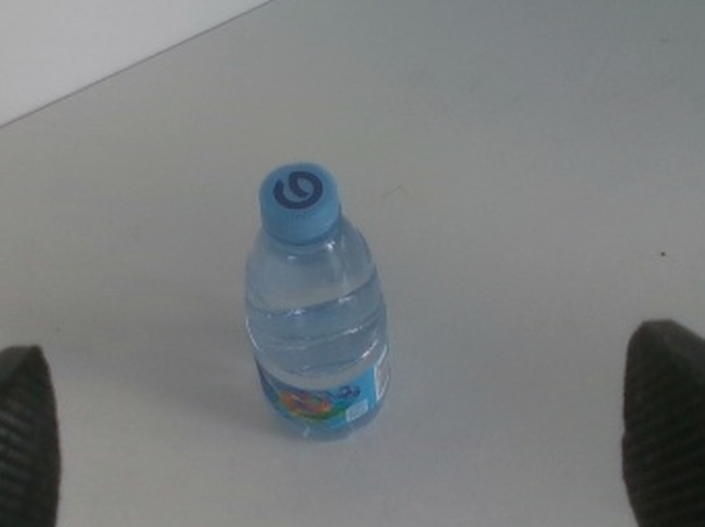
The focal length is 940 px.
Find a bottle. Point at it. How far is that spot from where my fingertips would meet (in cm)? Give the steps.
Where the fingertips would meet: pixel (348, 405), depth: about 11.9 cm
Bottle: pixel (315, 313), depth: about 39.4 cm
Ahead = object depth - fingertip depth = 39.4 - 11.9 = 27.5 cm
Right of the fingertips: about -0.5 cm
Down from the fingertips: about 3.3 cm
Straight-line distance = sqrt(ahead^2 + right^2 + down^2) = sqrt(27.5^2 + (-0.5)^2 + 3.3^2) = 27.7 cm
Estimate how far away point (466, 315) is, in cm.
51.8
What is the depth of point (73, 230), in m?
0.592
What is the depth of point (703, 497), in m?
0.099
